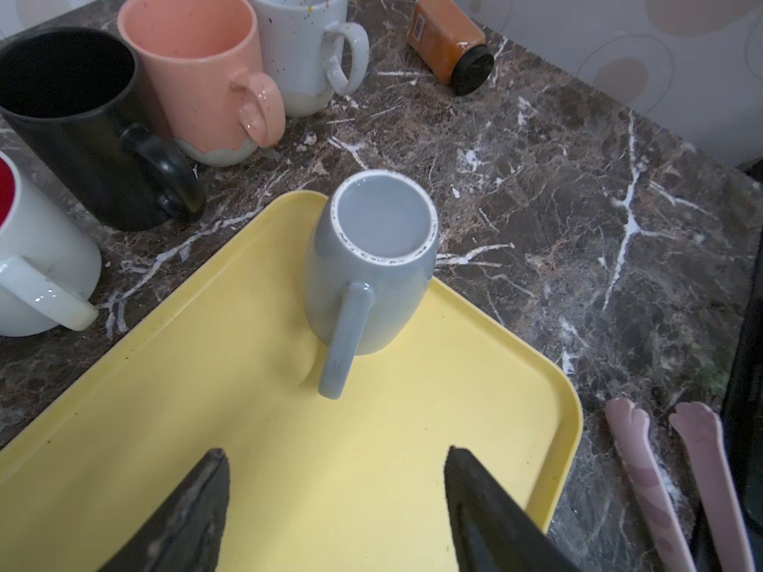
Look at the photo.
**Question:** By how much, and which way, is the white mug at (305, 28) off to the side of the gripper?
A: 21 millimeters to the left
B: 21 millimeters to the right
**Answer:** A

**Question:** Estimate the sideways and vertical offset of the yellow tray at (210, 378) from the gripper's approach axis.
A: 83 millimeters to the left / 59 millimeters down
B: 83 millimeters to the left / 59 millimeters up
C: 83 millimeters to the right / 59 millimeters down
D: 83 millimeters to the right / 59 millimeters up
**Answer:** A

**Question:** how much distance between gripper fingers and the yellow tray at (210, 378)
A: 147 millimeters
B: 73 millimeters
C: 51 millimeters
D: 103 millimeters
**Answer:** A

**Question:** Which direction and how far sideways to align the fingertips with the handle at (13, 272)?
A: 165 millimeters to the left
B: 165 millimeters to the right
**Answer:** A

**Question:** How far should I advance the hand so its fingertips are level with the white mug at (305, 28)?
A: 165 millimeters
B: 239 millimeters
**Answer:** B

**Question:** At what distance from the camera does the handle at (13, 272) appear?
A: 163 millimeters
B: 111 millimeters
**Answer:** A

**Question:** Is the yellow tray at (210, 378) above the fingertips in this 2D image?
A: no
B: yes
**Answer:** B

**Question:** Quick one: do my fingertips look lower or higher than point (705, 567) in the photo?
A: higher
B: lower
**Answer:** A

